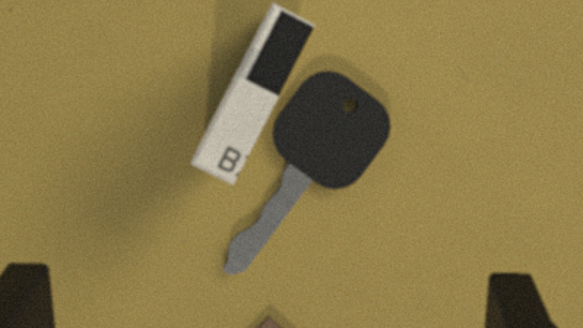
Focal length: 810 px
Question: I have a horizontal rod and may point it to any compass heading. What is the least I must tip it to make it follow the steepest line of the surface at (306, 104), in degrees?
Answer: 0

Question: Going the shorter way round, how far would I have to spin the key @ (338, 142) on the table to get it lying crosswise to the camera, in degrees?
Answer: 53

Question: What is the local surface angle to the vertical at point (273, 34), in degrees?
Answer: 90

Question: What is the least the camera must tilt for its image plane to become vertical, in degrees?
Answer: 81

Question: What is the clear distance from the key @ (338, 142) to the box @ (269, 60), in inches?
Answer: 0.2

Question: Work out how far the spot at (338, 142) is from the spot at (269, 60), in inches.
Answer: 2.3

